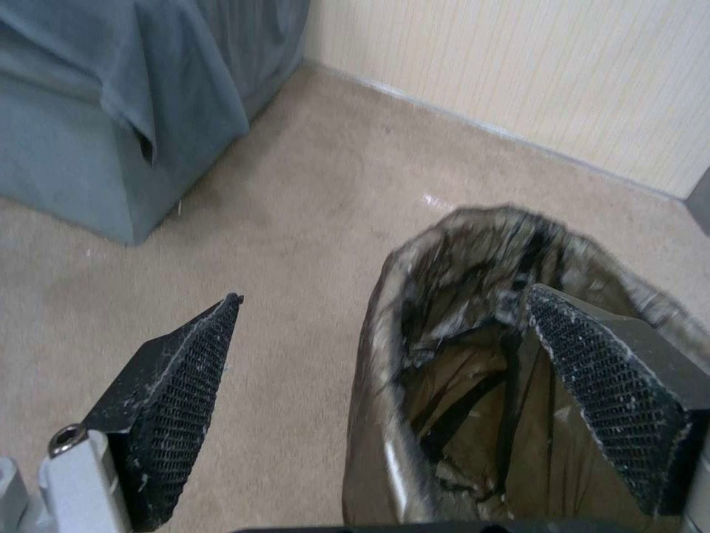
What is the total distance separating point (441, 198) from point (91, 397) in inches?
27.35

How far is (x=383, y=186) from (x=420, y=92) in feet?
1.470

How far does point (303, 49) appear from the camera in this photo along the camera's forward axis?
113.4 centimetres

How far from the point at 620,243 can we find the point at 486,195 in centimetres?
34.6

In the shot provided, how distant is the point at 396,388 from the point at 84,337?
0.453 m

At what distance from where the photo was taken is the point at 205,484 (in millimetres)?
383

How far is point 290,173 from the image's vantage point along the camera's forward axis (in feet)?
2.482

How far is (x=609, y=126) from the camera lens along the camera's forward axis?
3.458 ft

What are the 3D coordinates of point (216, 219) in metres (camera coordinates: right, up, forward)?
(-0.235, 0.066, 0.625)

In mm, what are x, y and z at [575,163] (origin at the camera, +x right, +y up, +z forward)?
(696, 251, 1126)

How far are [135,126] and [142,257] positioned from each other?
193 millimetres

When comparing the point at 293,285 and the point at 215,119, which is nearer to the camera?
the point at 215,119

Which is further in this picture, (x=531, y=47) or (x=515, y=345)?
(x=531, y=47)

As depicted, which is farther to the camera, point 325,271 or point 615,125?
point 615,125

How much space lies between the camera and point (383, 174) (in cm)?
83.5

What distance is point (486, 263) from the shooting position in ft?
0.965

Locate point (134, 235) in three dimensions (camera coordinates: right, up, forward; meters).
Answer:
(-0.328, 0.040, 0.542)

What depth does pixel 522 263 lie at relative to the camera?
0.988ft

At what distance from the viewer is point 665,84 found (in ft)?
3.149

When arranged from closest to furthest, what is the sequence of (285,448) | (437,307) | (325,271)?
(437,307), (285,448), (325,271)

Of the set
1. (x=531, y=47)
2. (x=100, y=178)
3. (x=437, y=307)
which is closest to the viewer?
(x=437, y=307)

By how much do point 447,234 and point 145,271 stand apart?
0.458m

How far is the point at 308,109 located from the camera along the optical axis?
943 mm
